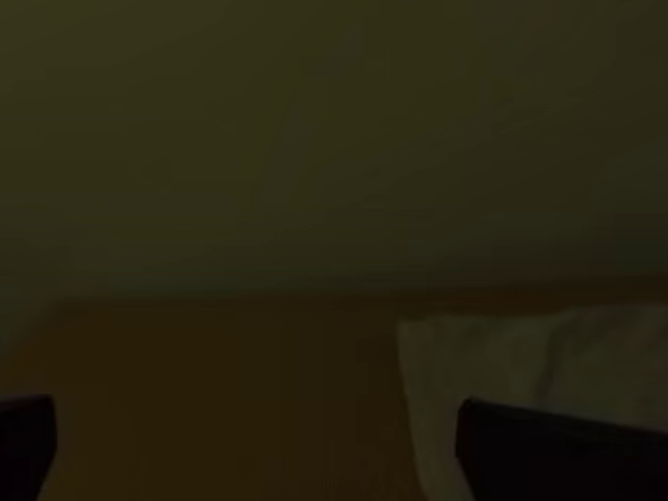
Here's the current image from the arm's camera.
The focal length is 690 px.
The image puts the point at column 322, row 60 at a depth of 21 inches.
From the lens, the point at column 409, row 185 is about 23 inches away.
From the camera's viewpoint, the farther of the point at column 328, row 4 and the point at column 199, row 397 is the point at column 328, row 4.
